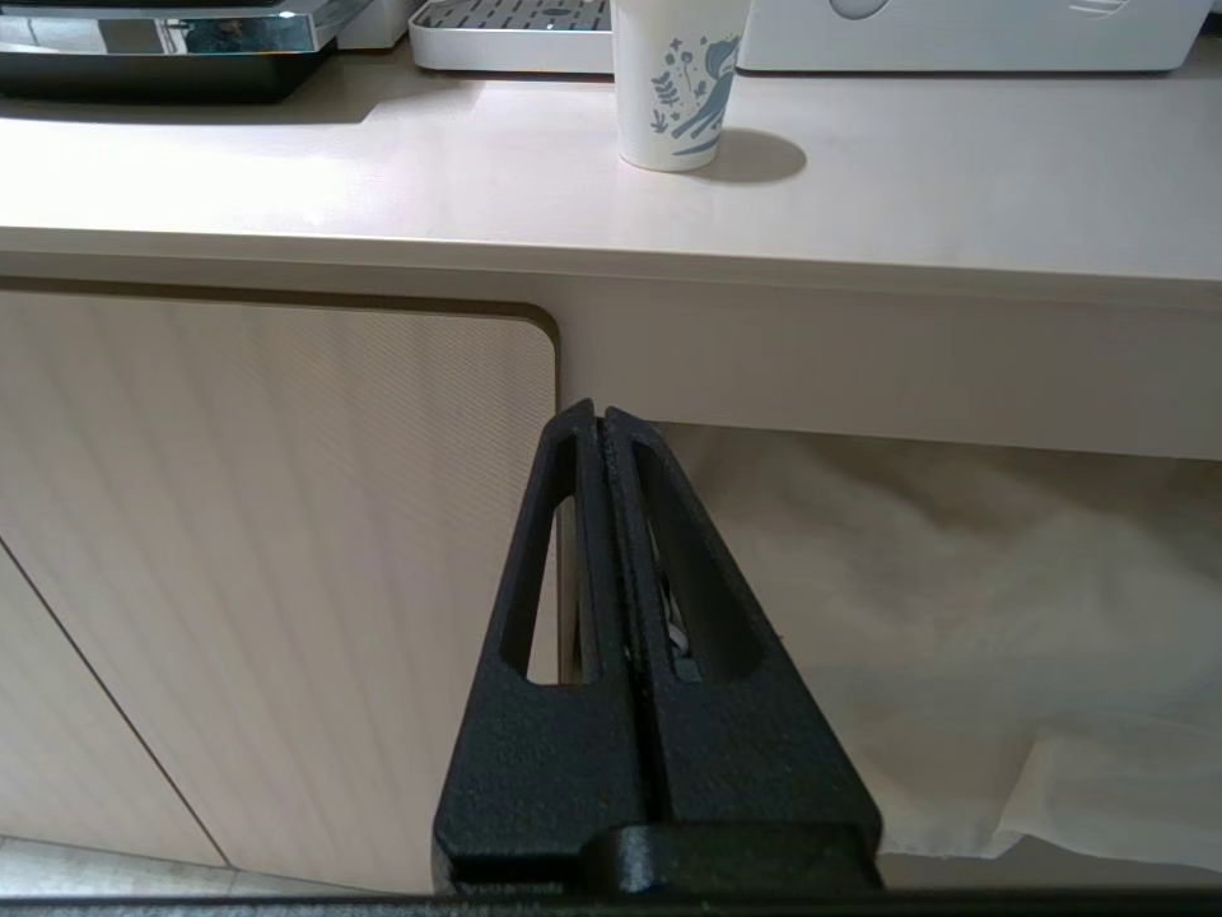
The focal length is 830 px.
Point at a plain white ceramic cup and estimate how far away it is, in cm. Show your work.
Pixel: (682, 125)
Edge pixels: (616, 85), (731, 85)
Apparent size = 731 - 616 = 115 px
Actual size: about 5.7 cm
Distance = focal length * actual size / apparent size = 830 * 5.7 / 115 = 41.1 cm
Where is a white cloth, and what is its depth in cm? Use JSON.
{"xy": [1055, 613], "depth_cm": 64.7}
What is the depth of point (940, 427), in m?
0.427
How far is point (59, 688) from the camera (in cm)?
74.9
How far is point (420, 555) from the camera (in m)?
0.540
